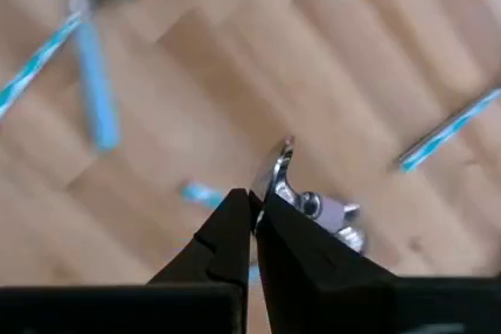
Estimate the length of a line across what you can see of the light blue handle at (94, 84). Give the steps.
Real span ≈ 9.3 cm
Edges: (81, 22), (109, 150)
Span in the image = sqrt((109 - 81)^2 + (150 - 22)^2) = 131 px
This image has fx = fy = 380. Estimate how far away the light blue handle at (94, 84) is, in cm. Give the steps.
Distance = focal length * real span / span in the image = 380 * 9.3 / 131 = 27.0 cm
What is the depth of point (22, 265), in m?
0.302
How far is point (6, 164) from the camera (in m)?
0.280
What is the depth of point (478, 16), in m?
0.298
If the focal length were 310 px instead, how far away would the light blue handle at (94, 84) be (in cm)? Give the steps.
Distance = focal length * real span / span in the image = 310 * 9.3 / 131 = 22.0 cm
